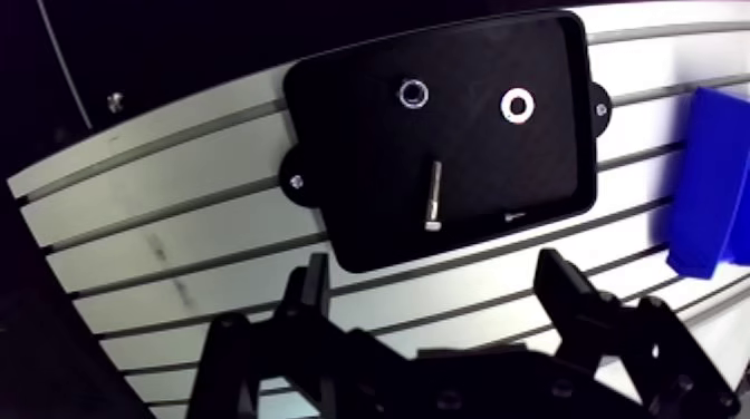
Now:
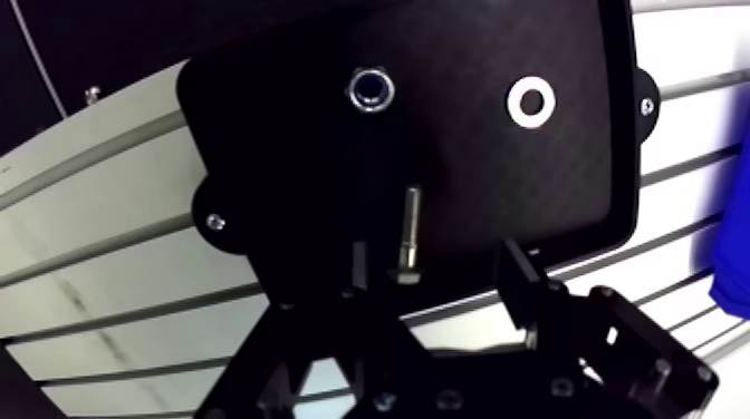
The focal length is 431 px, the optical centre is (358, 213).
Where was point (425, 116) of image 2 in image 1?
[446, 113]
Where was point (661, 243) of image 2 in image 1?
[621, 217]
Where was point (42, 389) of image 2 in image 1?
[100, 342]
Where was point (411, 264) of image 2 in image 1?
[434, 216]
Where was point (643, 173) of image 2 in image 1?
[599, 160]
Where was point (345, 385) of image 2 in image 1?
[376, 326]
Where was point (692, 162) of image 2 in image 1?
[641, 153]
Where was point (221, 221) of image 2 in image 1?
[301, 181]
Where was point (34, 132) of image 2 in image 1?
[148, 109]
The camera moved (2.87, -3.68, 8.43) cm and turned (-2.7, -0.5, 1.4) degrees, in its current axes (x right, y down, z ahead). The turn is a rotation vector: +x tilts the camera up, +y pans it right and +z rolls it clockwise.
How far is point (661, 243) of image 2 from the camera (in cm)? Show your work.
Match in image 1: (621, 217)
Lens distortion: too large to triangulate
Depth ≈ 23.2 cm
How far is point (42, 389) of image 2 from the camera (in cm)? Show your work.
Match in image 1: (100, 342)
Lens distortion: too large to triangulate
Depth ≈ 27.5 cm
